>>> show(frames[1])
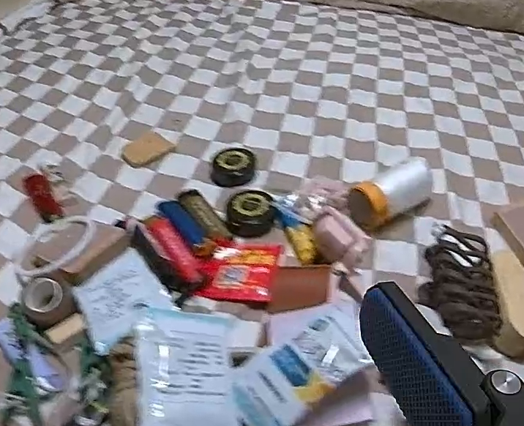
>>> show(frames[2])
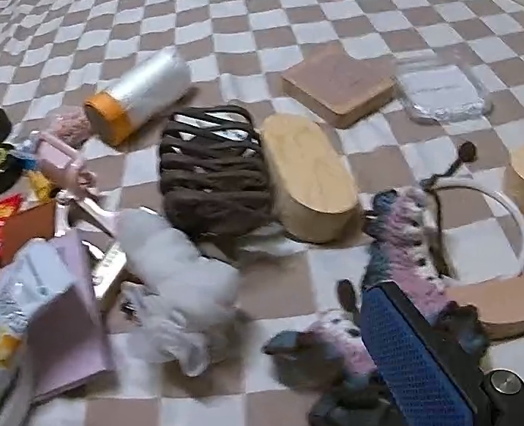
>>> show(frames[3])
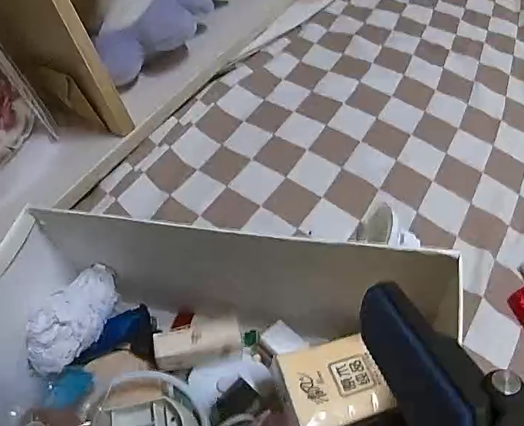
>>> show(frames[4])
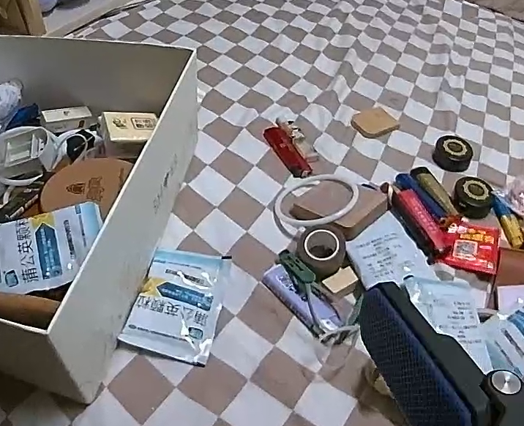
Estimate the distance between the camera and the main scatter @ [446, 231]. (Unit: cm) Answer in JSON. {"value_cm": 43.0}
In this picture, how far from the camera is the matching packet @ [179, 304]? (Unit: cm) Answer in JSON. {"value_cm": 34.5}
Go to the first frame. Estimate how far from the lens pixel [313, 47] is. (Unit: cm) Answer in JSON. {"value_cm": 69.6}
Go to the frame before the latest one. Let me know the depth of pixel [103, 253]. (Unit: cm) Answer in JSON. {"value_cm": 28.6}
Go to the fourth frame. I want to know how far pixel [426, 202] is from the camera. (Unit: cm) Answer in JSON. {"value_cm": 44.4}
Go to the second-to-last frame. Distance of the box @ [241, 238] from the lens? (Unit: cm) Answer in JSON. {"value_cm": 23.3}
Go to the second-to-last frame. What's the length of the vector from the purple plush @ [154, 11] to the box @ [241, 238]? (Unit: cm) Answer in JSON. {"value_cm": 36.6}
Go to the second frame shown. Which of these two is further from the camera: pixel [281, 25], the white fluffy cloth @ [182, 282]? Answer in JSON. {"value": "pixel [281, 25]"}
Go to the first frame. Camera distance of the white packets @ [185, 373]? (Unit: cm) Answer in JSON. {"value_cm": 27.3}
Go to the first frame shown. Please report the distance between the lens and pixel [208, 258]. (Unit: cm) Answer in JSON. {"value_cm": 38.9}
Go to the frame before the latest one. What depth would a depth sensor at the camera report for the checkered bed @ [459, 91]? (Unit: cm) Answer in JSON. {"value_cm": 44.2}
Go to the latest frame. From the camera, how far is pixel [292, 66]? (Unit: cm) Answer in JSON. {"value_cm": 62.7}
